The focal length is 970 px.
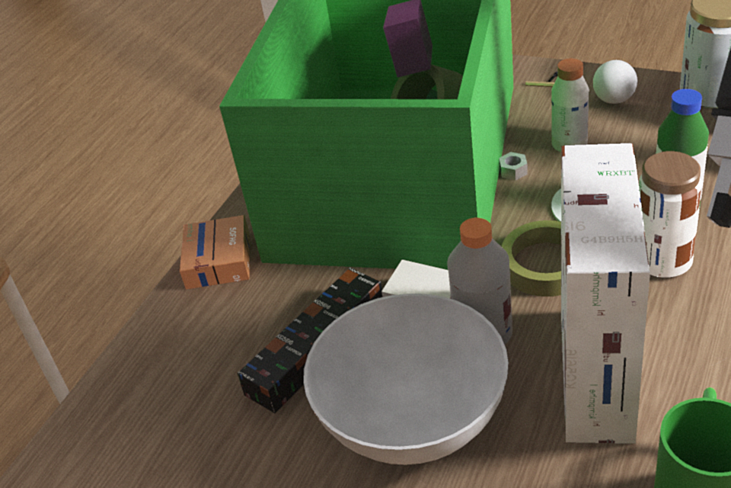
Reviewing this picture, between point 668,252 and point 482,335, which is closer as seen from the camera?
point 482,335

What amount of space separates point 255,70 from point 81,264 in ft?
5.05

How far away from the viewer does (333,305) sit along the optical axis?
1023 millimetres

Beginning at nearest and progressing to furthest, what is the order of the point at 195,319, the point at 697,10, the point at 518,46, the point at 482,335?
the point at 482,335 → the point at 195,319 → the point at 697,10 → the point at 518,46

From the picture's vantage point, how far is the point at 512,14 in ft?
10.25

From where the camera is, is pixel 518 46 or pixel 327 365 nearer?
pixel 327 365

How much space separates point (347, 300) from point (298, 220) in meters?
0.12

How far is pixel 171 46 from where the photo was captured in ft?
10.71

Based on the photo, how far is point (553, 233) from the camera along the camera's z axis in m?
1.09

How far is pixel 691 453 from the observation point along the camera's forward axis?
33.13 inches

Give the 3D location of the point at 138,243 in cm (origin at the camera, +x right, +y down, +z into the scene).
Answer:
(-58.4, -0.1, 249.1)

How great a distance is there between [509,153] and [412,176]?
0.802 ft

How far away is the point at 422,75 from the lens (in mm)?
1224

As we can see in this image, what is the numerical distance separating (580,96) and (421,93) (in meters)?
0.21

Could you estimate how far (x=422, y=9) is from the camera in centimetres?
122.8

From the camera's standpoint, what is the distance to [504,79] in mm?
1238

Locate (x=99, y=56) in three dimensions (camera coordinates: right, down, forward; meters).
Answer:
(-0.900, -0.632, 3.279)
